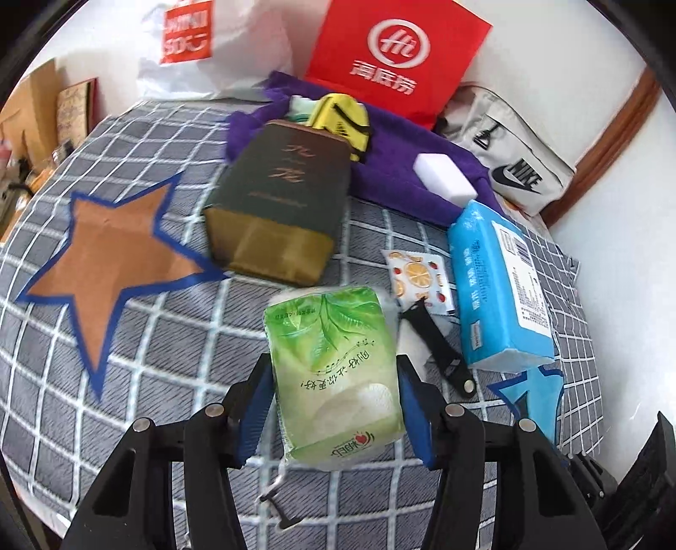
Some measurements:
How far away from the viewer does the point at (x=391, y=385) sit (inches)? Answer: 4.0 in, roughly.
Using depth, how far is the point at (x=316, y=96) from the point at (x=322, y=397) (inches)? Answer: roughly 15.6 in
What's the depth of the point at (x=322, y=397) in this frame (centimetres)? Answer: Estimated at 10.1 cm.
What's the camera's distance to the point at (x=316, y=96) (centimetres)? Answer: Roughly 30.7 cm.
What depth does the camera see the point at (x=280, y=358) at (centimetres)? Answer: It's 11.3 cm away.
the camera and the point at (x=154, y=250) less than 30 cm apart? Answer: yes
